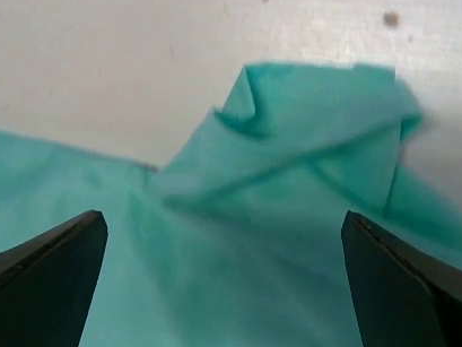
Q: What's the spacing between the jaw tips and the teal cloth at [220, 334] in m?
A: 0.104 meters
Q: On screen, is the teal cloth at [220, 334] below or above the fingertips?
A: below
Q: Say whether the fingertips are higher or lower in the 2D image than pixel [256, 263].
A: higher
